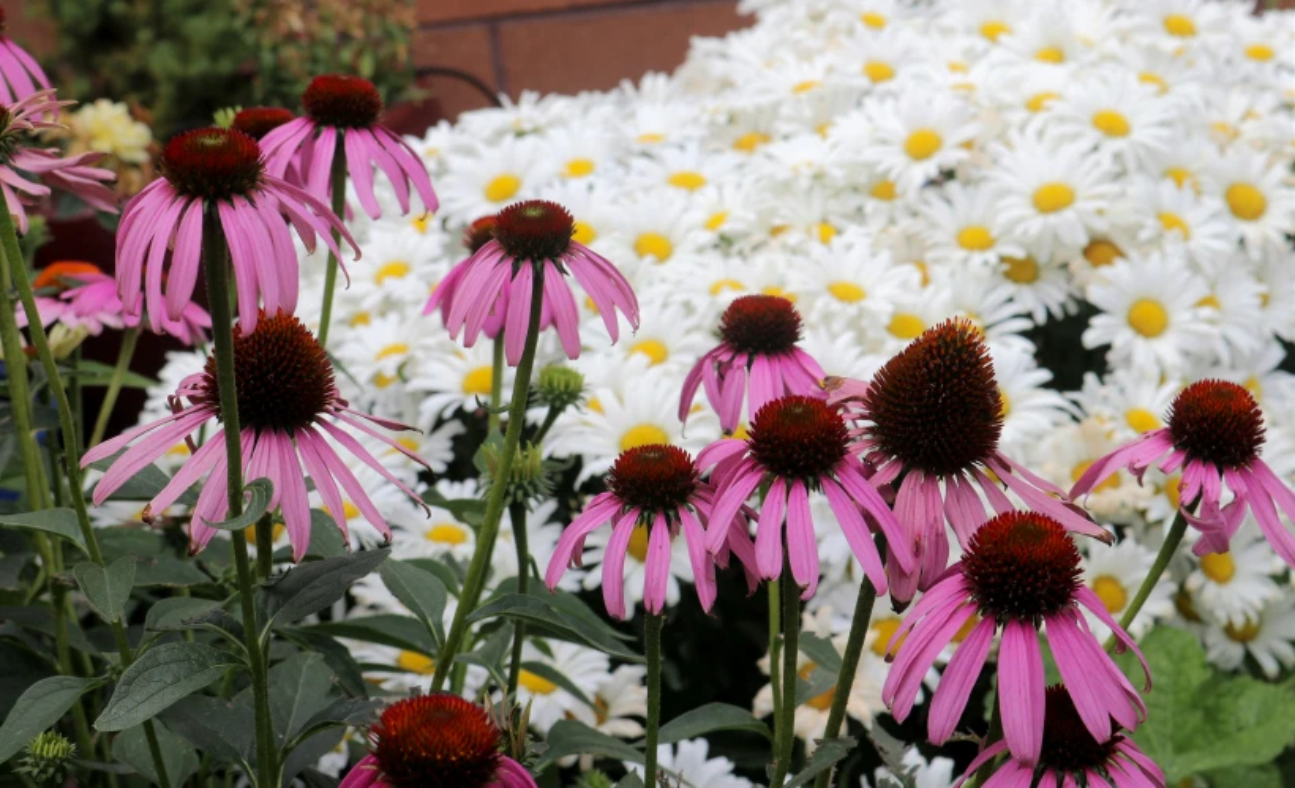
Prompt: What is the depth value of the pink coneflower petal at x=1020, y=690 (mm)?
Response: 511

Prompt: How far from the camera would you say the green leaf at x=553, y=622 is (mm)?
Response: 596

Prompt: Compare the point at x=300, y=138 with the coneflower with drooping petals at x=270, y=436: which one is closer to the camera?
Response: coneflower with drooping petals at x=270, y=436

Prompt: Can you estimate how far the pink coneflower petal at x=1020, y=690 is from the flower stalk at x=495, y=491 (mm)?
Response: 180

